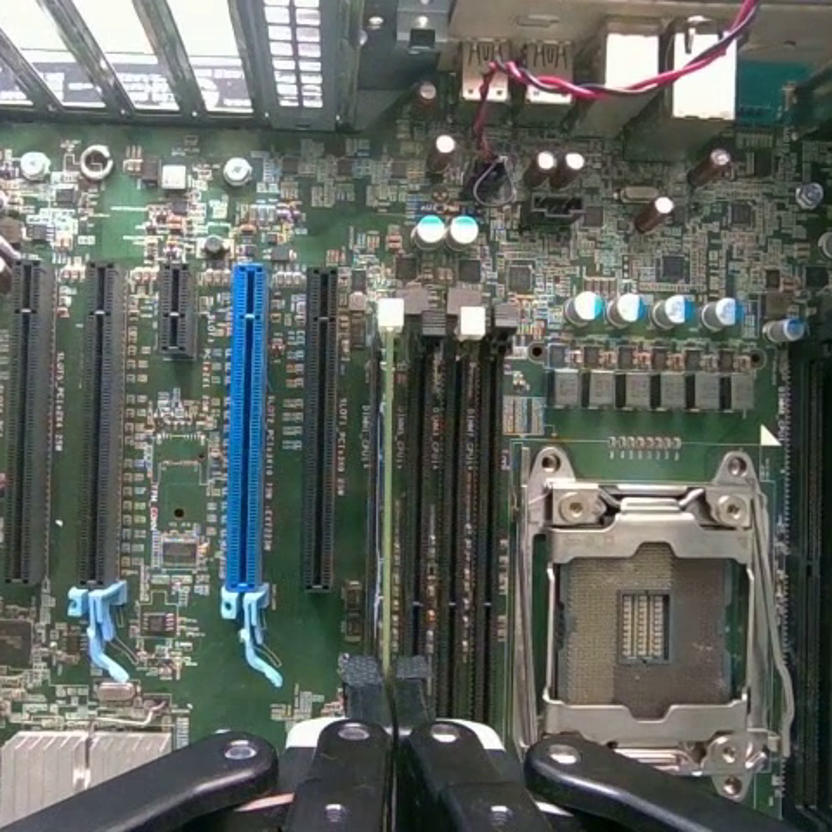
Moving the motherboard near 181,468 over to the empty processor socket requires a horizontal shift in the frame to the right.
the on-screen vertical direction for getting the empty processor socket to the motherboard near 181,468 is up
